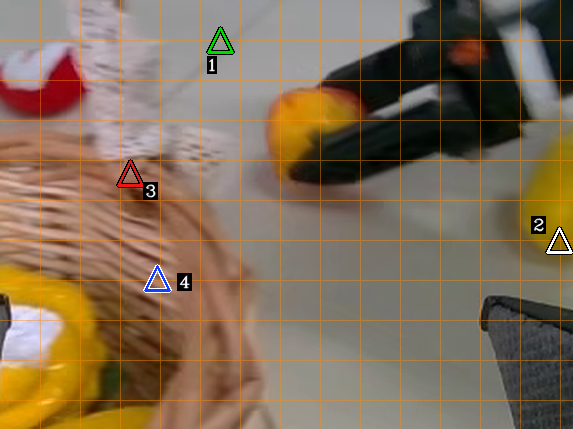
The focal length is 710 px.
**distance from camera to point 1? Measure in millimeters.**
538mm

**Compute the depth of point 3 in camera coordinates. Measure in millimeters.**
199mm

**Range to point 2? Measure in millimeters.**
321mm

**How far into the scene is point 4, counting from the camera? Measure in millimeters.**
216mm

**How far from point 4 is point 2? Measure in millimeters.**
187mm

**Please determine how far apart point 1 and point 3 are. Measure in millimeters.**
359mm

